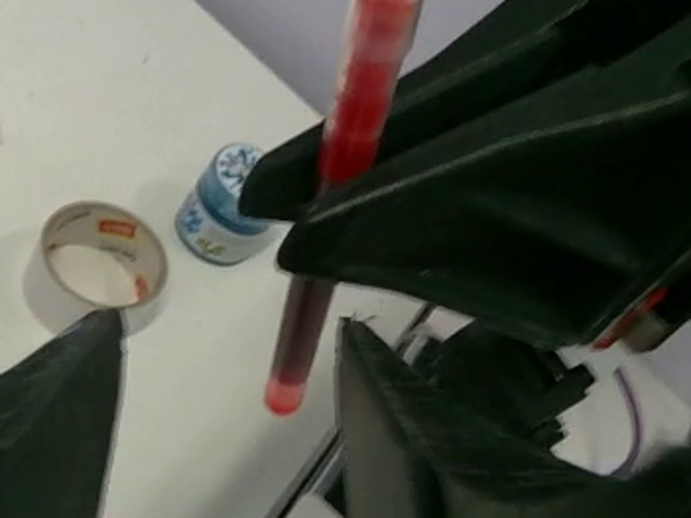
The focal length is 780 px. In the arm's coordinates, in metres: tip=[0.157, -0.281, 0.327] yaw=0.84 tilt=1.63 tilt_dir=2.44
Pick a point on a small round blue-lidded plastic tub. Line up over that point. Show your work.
Small round blue-lidded plastic tub: at (213, 231)
Where the gripper would land: (224, 333)
Error right in the image: about 0.107 m
Error up in the image: about 0.304 m
Image right, in the arm's axes = (cos(yaw), sin(yaw)) = (cos(0.84), sin(0.84)) = (0.667, 0.745)
Image up, in the arm's axes = (-sin(yaw), cos(yaw)) = (-0.745, 0.667)
Move = error right * image right + error up * image up = 0.107 * (0.667, 0.745) + 0.304 * (-0.745, 0.667) = (-0.155, 0.282) m
Target = tip + move = (0.157, -0.281) + (-0.155, 0.282) = (0.002, 0.001) m
Length of the move = sqrt((-0.155)^2 + 0.282^2) = 0.322 m
Lined up to begin with (within 0.02 m)? 0.322 >= 0.02, so no
